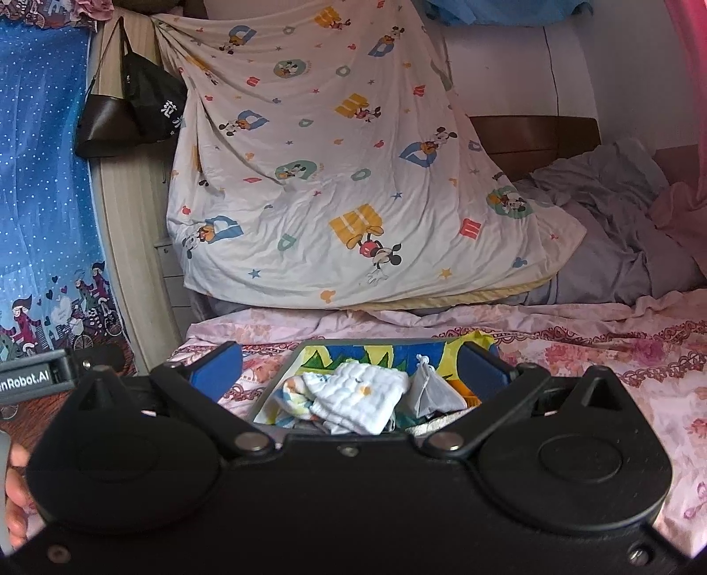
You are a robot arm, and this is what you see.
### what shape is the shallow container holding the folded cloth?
rectangular

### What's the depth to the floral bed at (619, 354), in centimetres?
48.3

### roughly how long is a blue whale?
a blue whale can grow to around 30 metres long.

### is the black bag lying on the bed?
no, it's hanging up

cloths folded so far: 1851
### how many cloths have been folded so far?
1851 cloths

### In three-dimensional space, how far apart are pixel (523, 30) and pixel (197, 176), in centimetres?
154.0

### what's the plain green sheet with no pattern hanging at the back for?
it's not plain green, it's white with cartoon prints

